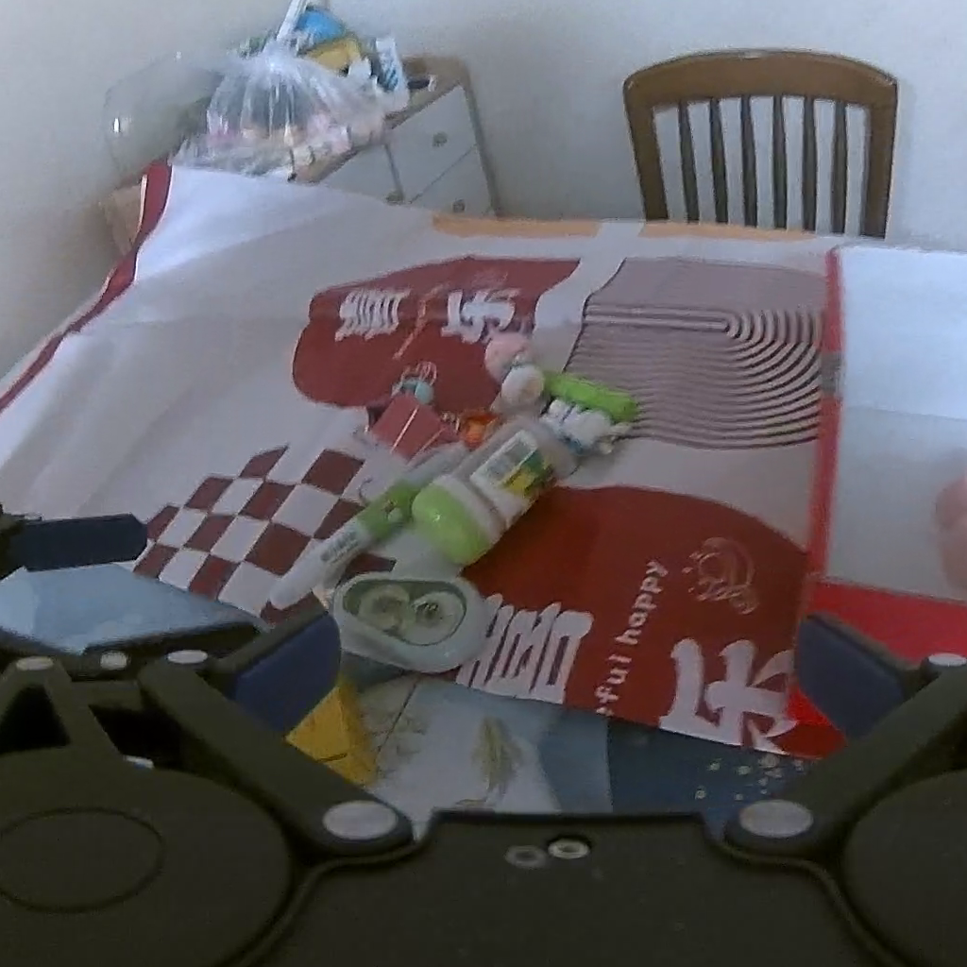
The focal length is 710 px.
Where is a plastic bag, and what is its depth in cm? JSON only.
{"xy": [283, 113], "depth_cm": 87.0}
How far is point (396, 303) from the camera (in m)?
0.562
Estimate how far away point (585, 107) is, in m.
1.189
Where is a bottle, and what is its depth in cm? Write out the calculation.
Pixel: (462, 510)
Endpoints: (430, 543), (552, 429)
Span in the image = √((552 − 430)² + (543 − 429)²) = 167 px
True span ≈ 8.9 cm
Depth = focal length × true span ÷ span in the image = 710 × 8.9 ÷ 167 = 37.8 cm
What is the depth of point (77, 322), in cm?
74.9
